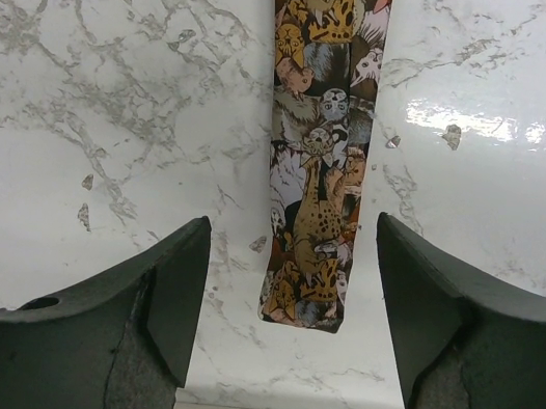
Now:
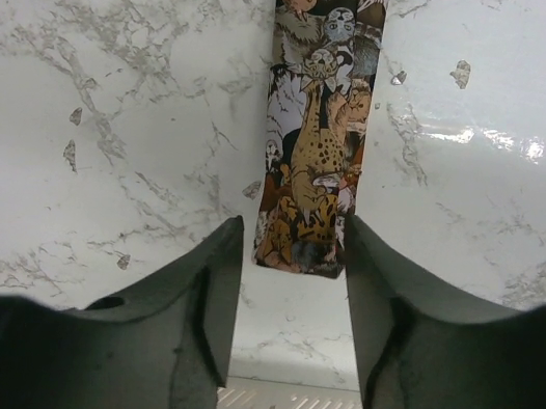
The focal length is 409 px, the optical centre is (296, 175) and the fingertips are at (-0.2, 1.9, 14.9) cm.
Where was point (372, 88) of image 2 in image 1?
[366, 155]
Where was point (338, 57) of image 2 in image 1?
[334, 135]
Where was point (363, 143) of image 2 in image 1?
[359, 204]
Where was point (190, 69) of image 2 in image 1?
[194, 137]
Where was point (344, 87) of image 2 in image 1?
[340, 162]
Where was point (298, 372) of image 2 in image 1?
[309, 403]
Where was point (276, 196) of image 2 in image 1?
[282, 259]
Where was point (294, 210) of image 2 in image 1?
[297, 273]
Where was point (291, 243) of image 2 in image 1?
[294, 302]
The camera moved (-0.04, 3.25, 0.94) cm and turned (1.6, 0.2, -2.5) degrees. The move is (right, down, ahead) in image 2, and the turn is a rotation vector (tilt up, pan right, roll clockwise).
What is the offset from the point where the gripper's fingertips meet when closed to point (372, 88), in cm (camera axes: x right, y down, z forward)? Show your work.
Match in image 1: (366, 155)
Lens distortion: small
With the camera's turn undone = (366, 155) rotated by (-1.6, -0.2, 2.5) degrees = (365, 169)
Parallax in y = 169 - 88 = 81 px
Pixels from centre = 169 - 175 = -6 px
Depth = (focal length * move down - pixels from centre * move ahead) / parallax = (409 * 3.25 - (-6) * 0.94) / 81 = (1329.25 - (-5.64)) / 81 = 1334.89 / 81 = 16.5 cm
Right of the camera = (x - centre x) * depth / focal length = (372 - 296) * 16.5 / 409 = 3.1 cm
Down from the camera = (y - centre y) * depth / focal length = (88 - 175) * 16.5 / 409 = -3.5 cm
From the fingertips = (right, down, depth) - fingertips = (3.1, -3.5, 16.5) - (-0.2, 1.9, 14.9) = (3.3, -5.4, 1.6) cm
Between the fingers? no
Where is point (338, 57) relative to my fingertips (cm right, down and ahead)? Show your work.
Match in image 1: (334, 135)
Lens distortion: small
With the camera's turn undone = (334, 135) rotated by (-1.6, -0.2, 2.5) degrees = (334, 148)
Parallax in y = 148 - 57 = 91 px
Pixels from centre = 148 - 175 = -27 px
Depth = (focal length * move down - pixels from centre * move ahead) / parallax = (409 * 3.25 - (-27) * 0.94) / 91 = (1329.25 - (-25.38)) / 91 = 1354.63 / 91 = 14.9 cm
Right of the camera = (x - centre x) * depth / focal length = (338 - 296) * 14.9 / 409 = 1.5 cm
Down from the camera = (y - centre y) * depth / focal length = (57 - 175) * 14.9 / 409 = -4.3 cm
From the fingertips = (right, down, depth) - fingertips = (1.5, -4.3, 14.9) - (-0.2, 1.9, 14.9) = (1.7, -6.2, 0.0) cm
Between the fingers? no
